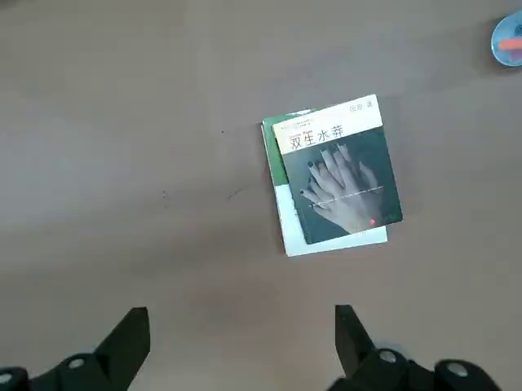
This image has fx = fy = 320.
Operator: Tell me how far the end effector's fingertips are from the book @ (x=332, y=147). Tell me briefly.
Robot: The fingertips are 0.391 m from the book @ (x=332, y=147).
